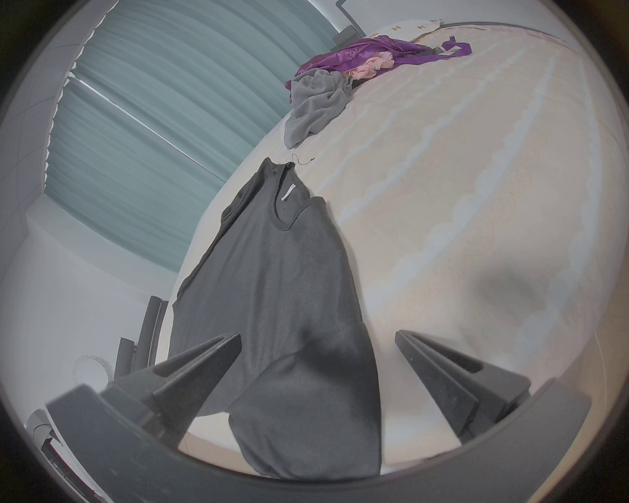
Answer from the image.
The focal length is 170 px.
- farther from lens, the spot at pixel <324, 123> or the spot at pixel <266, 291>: The spot at pixel <324, 123>.
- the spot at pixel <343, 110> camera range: 11.8 inches.
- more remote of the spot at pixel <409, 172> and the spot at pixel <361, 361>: The spot at pixel <409, 172>.
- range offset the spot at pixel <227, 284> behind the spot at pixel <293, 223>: 2.4 inches.
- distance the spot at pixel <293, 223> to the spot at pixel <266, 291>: 3.3 inches.
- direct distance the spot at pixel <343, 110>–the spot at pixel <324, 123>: 2.2 inches.
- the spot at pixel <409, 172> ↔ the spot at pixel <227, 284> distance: 11.3 inches.
